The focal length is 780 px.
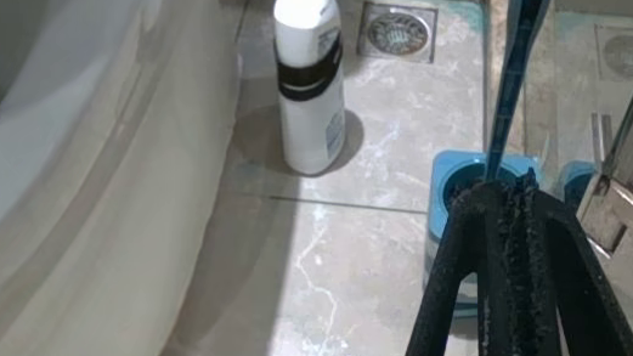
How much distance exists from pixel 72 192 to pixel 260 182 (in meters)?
0.44

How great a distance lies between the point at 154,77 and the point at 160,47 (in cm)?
2.1

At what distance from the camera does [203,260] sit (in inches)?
34.09

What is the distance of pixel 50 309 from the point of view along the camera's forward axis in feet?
1.94

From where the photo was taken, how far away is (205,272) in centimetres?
85.5

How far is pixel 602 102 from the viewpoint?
0.53 m

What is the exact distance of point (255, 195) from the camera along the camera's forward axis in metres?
0.91

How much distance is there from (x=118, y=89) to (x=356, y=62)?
55.3cm

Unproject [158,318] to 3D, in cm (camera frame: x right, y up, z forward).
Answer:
(-15.5, -14.3, 80.6)

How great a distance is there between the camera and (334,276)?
0.86m

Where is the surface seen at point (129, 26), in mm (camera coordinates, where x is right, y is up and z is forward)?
(-114, 93, 522)

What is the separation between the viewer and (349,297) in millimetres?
847

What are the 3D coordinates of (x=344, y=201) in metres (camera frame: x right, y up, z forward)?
(0.035, -0.028, 0.915)

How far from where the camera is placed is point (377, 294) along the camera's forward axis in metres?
0.85

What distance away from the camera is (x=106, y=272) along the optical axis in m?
0.67

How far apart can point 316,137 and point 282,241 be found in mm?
120

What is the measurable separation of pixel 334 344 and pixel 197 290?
0.15m

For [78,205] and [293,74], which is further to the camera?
[293,74]

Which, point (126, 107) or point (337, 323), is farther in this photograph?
point (337, 323)

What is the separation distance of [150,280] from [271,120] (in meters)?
0.28
